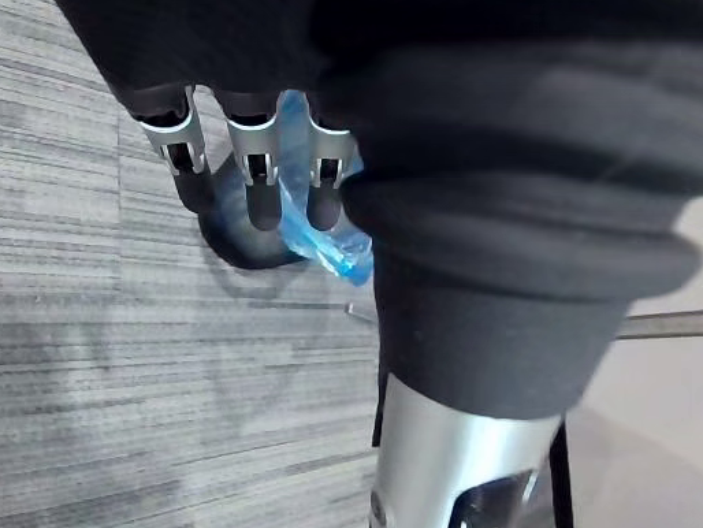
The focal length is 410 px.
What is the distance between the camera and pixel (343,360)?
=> The depth is 75.1 centimetres.
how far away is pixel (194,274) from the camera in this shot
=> 60.6 centimetres from the camera.
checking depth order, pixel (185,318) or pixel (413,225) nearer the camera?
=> It's pixel (413,225).
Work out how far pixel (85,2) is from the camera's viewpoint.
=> About 6.4 centimetres from the camera.
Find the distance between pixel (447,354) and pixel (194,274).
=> approx 59.4 centimetres
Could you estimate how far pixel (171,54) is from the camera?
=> Its depth is about 7.3 centimetres.
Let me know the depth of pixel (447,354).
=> Its depth is about 6.6 centimetres.
